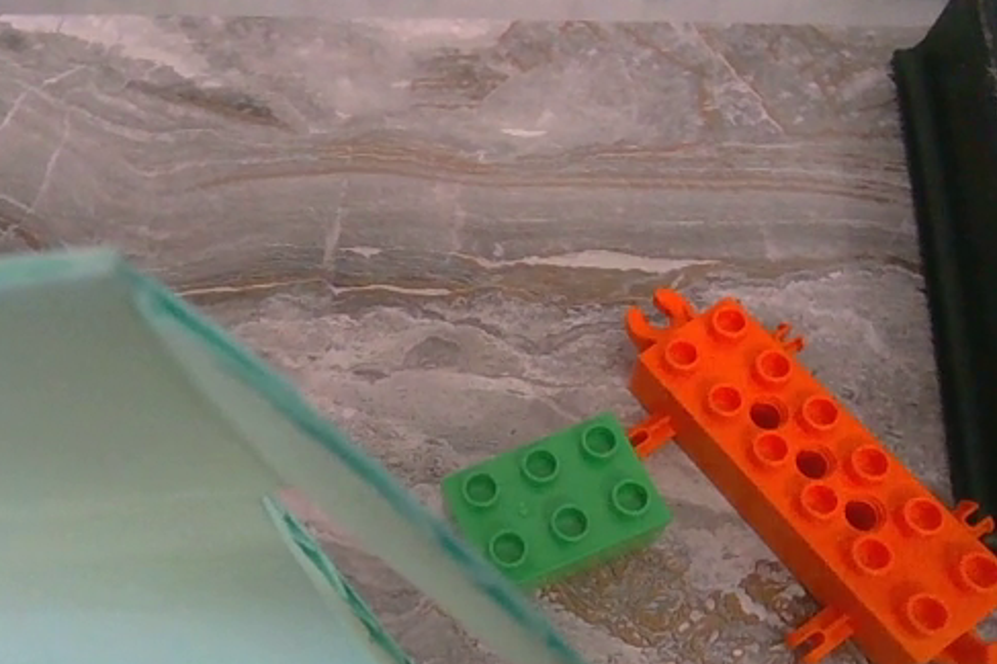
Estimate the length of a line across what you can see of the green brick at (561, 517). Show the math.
Physical size ≈ 3.2 cm
Endpoints: (532, 444), (581, 568)
Size in pixels = √((581 - 532)² + (568 - 444)²) = 133 px
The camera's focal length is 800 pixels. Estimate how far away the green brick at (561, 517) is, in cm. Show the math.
Distance from the camera = focal length × physical size / size in pixels = 800 × 3.2 / 133 = 19.2 cm
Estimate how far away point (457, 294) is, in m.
0.246
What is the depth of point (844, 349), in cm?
22.9
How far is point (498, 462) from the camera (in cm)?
20.0
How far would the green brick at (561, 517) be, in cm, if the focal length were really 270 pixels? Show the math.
Distance from the camera = focal length × physical size / size in pixels = 270 × 3.2 / 133 = 6.5 cm
